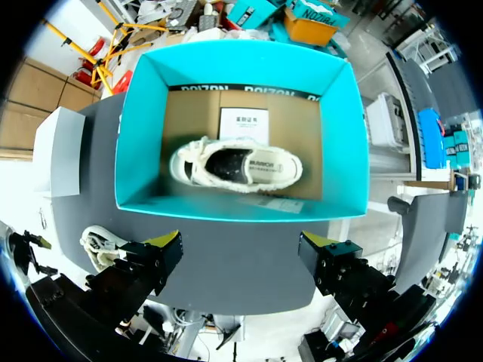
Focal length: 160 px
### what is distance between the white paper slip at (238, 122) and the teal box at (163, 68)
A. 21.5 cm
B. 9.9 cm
A

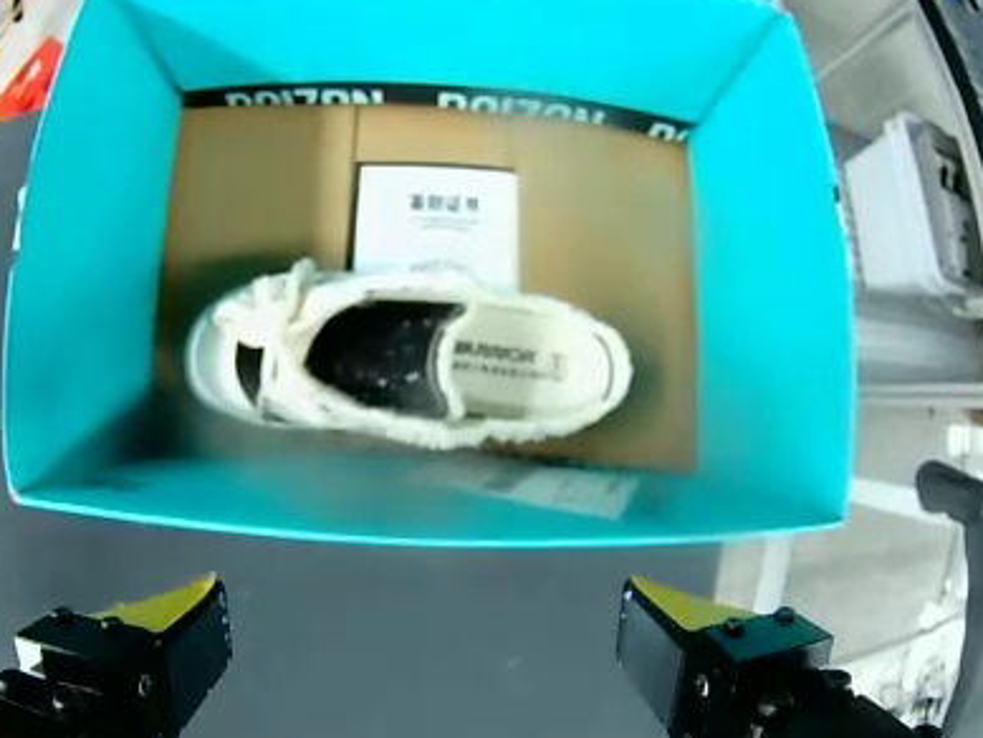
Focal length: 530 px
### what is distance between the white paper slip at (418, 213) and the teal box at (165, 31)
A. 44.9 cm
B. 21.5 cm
B

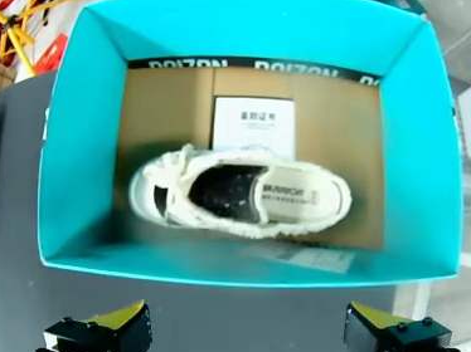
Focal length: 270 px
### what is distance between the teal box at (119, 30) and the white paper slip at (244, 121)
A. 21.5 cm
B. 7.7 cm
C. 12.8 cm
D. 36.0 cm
A

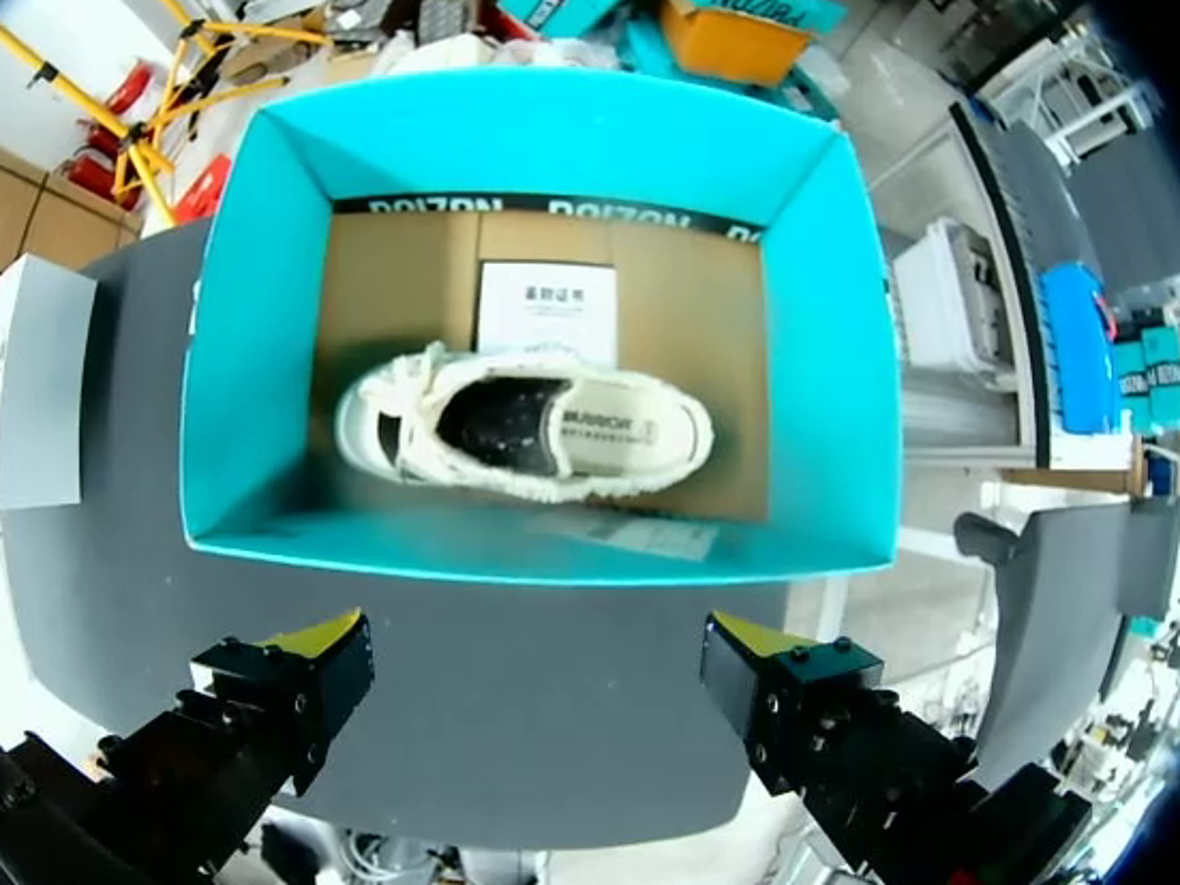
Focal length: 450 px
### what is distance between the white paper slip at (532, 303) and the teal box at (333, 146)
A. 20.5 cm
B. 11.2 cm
A

